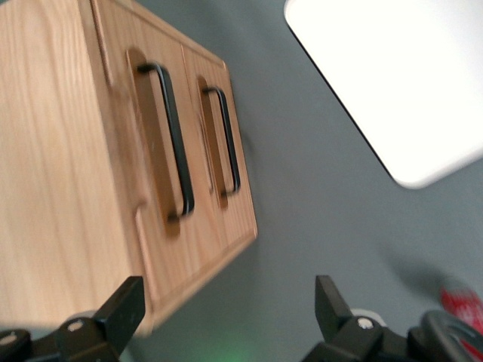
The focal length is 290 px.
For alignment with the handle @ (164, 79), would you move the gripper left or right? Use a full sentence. Aligning the TCP with the handle @ (164, 79) requires a shift to the left.
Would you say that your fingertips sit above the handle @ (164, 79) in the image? No.
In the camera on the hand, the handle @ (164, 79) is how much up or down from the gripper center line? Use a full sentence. Aligning the fingers with the handle @ (164, 79), as seen in the wrist camera, takes a vertical move of 14cm up.
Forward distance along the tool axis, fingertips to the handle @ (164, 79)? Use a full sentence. In the pointing direction, the distance still to close between the jaws and the handle @ (164, 79) is 16cm.
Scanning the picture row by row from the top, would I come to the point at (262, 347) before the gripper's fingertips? No.
